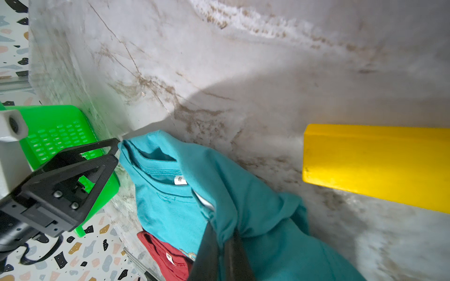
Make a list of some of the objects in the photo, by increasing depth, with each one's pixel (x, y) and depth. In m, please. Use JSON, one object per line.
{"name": "green plastic basket", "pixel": [52, 129], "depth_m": 0.264}
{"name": "red shirt", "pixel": [173, 265], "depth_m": 0.302}

